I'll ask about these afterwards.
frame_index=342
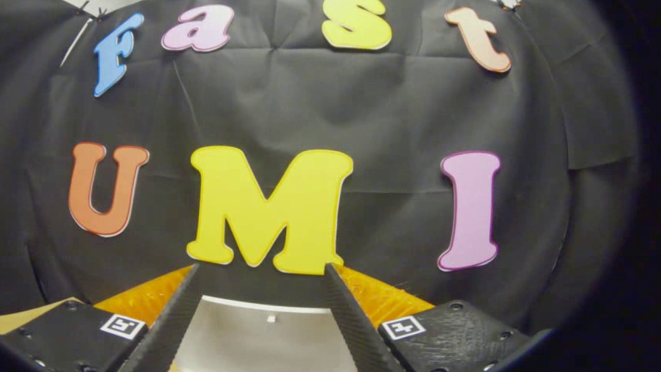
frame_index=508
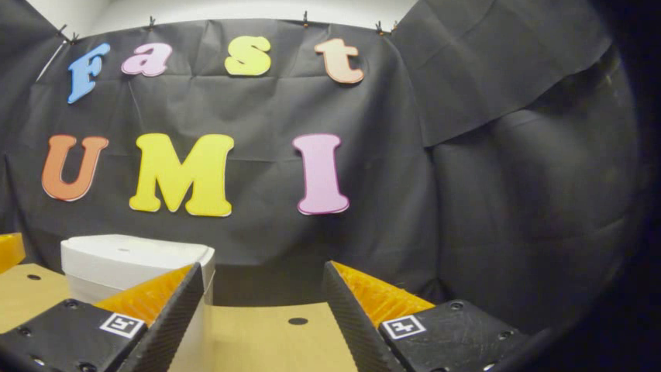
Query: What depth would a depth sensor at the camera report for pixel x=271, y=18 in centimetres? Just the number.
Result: 91.3
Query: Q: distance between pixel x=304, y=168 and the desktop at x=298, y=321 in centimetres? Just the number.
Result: 52.3
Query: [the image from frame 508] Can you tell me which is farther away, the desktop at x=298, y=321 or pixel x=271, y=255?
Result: pixel x=271, y=255
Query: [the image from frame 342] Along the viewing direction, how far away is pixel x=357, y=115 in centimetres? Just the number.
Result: 50.2
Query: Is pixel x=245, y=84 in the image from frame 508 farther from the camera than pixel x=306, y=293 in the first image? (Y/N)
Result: Y
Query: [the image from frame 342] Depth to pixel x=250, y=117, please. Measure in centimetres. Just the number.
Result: 47.7
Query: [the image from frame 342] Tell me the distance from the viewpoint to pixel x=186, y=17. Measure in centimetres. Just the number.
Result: 47.5
